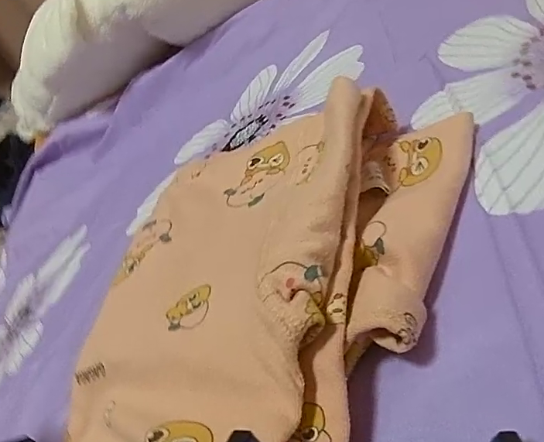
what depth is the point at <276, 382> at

15.0 cm

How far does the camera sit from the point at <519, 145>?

19.8 cm

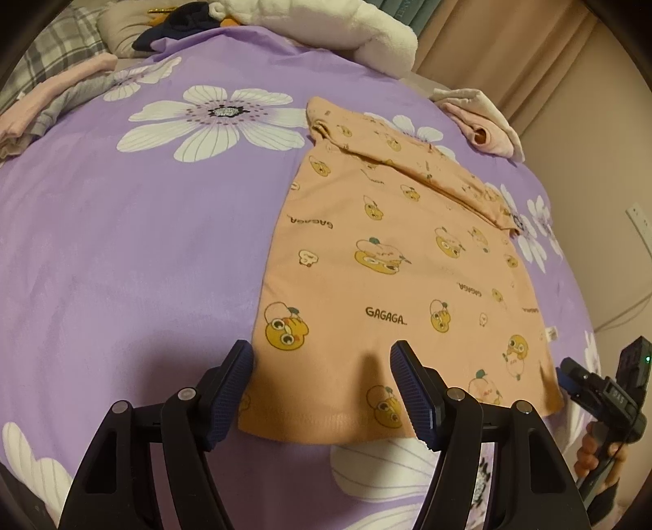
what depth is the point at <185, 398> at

7.1 cm

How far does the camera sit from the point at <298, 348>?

12.7 cm

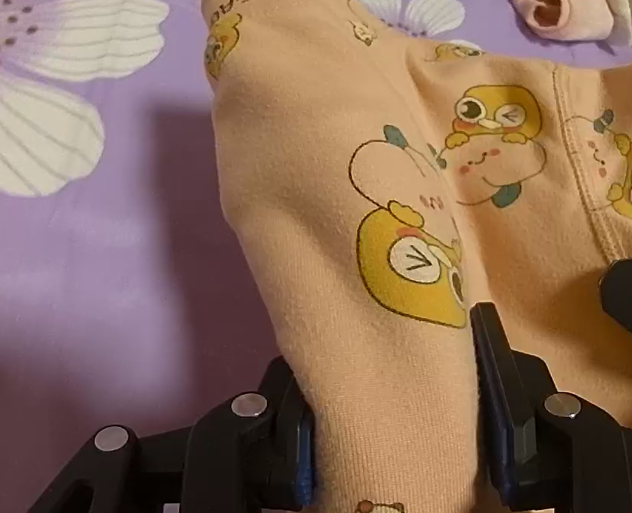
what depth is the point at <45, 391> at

14.2 cm

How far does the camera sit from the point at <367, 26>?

13.6 cm

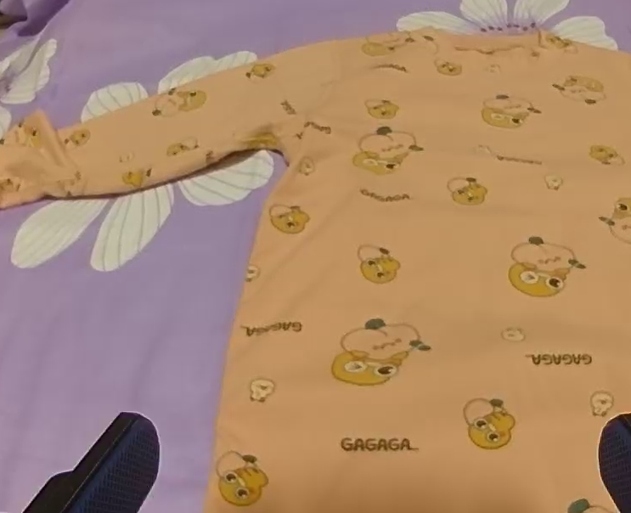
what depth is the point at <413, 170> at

34.6 cm

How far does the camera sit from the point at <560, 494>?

20.3 cm

